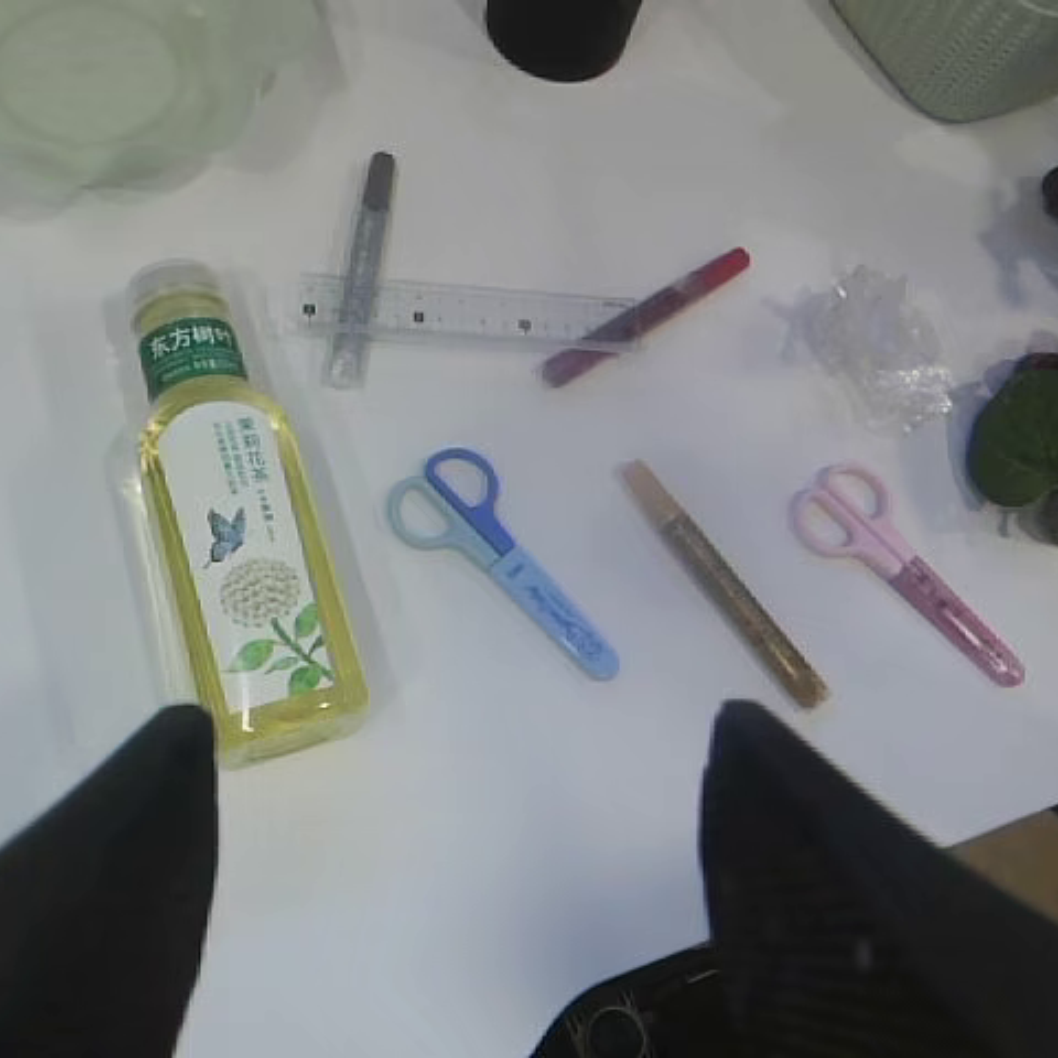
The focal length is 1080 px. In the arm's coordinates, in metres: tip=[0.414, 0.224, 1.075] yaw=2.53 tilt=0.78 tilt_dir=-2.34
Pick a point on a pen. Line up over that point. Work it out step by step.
Pen: pixel (721, 585)
Where the gripper would land: (313, 898)
Error right in the picture ≈ 0.168 m
Error up in the picture ≈ 0.129 m
Picture right, in the arm's axes = (cos(yaw), sin(yaw)) = (cos(2.53), sin(2.53)) = (-0.819, 0.574)
Picture up, in the arm's axes = (-sin(yaw), cos(yaw)) = (-0.574, -0.819)
Move = error right × picture right + error up × picture up = 0.168 × (-0.819, 0.574) + 0.129 × (-0.574, -0.819) = (-0.212, -0.009) m
Target = tip + move = (0.414, 0.224) + (-0.212, -0.009) = (0.202, 0.215) m
Length of the move = √((-0.212)² + (-0.009)²) = 0.212 m
Lined up to begin with (within 0.02 m)? 0.212 ≥ 0.02, so no
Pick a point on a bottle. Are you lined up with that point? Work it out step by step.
Bottle: pixel (272, 651)
Where the gripper would land: (313, 898)
Error right in the picture ≈ -0.022 m
Error up in the picture ≈ 0.077 m
Picture right, in the arm's axes = (cos(yaw), sin(yaw)) = (cos(2.53), sin(2.53)) = (-0.819, 0.574)
Picture up, in the arm's axes = (-sin(yaw), cos(yaw)) = (-0.574, -0.819)
Move = error right × picture right + error up × picture up = -0.022 × (-0.819, 0.574) + 0.077 × (-0.574, -0.819) = (-0.026, -0.076) m
Target = tip + move = (0.414, 0.224) + (-0.026, -0.076) = (0.388, 0.148) m
Length of the move = √((-0.026)² + (-0.076)²) = 0.080 m
Lined up (within 0.02 m)? 0.080 ≥ 0.02, so no
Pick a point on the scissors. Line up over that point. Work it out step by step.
Scissors: pixel (472, 530)
Where the gripper would land: (313, 898)
Error right in the picture ≈ 0.059 m
Error up in the picture ≈ 0.149 m
Picture right, in the arm's axes = (cos(yaw), sin(yaw)) = (cos(2.53), sin(2.53)) = (-0.819, 0.574)
Picture up, in the arm's axes = (-sin(yaw), cos(yaw)) = (-0.574, -0.819)
Move = error right × picture right + error up × picture up = 0.059 × (-0.819, 0.574) + 0.149 × (-0.574, -0.819) = (-0.134, -0.088) m
Target = tip + move = (0.414, 0.224) + (-0.134, -0.088) = (0.280, 0.136) m
Length of the move = √((-0.134)² + (-0.088)²) = 0.160 m
Lined up to begin with (within 0.02 m)? 0.160 ≥ 0.02, so no
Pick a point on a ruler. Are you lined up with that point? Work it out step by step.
Ruler: pixel (408, 309)
Where the gripper would land: (313, 898)
Error right in the picture ≈ 0.029 m
Error up in the picture ≈ 0.258 m
Picture right, in the arm's axes = (cos(yaw), sin(yaw)) = (cos(2.53), sin(2.53)) = (-0.819, 0.574)
Picture up, in the arm's axes = (-sin(yaw), cos(yaw)) = (-0.574, -0.819)
Move = error right × picture right + error up × picture up = 0.029 × (-0.819, 0.574) + 0.258 × (-0.574, -0.819) = (-0.172, -0.195) m
Target = tip + move = (0.414, 0.224) + (-0.172, -0.195) = (0.242, 0.029) m
Length of the move = √((-0.172)² + (-0.195)²) = 0.260 m
Lined up (within 0.02 m)? 0.260 ≥ 0.02, so no
